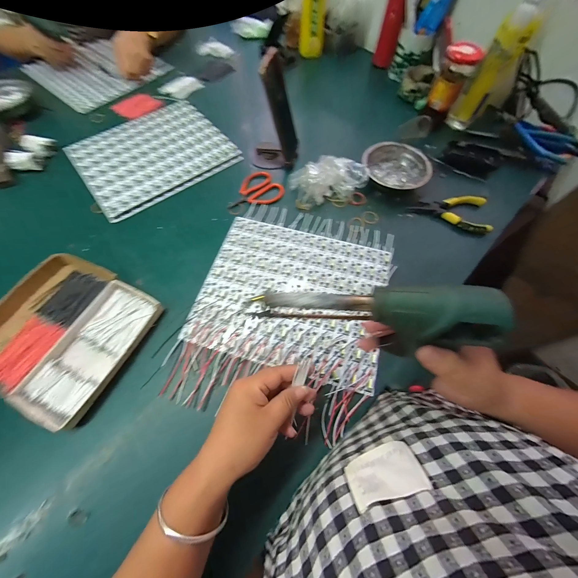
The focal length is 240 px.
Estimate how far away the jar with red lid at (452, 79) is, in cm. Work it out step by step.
Edges: (472, 42), (428, 109)
Actual size across the view ≈ 16.7 cm
Apparent size = √((472 − 428)² + (109 − 42)²) = 80 px
Depth = focal length × actual size ÷ apparent size = 240 × 16.7 ÷ 80 = 50.1 cm
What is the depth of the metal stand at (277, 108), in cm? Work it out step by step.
Edges: (278, 49), (274, 160)
Actual size across the view ≈ 20.8 cm
Apparent size = √((278 − 274)² + (160 − 49)²) = 111 px
Depth = focal length × actual size ÷ apparent size = 240 × 20.8 ÷ 111 = 45.0 cm
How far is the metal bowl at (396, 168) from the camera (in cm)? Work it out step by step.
Edges: (361, 159), (433, 172)
Actual size across the view ≈ 14.8 cm
Apparent size = √((433 − 361)² + (172 − 159)²) = 73 px
Depth = focal length × actual size ÷ apparent size = 240 × 14.8 ÷ 73 = 48.7 cm
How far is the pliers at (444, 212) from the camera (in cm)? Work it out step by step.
Edges: (407, 209), (493, 229)
Actual size across the view ≈ 16.5 cm
Apparent size = √((493 − 407)² + (229 − 209)²) = 88 px
Depth = focal length × actual size ÷ apparent size = 240 × 16.5 ÷ 88 = 45.0 cm
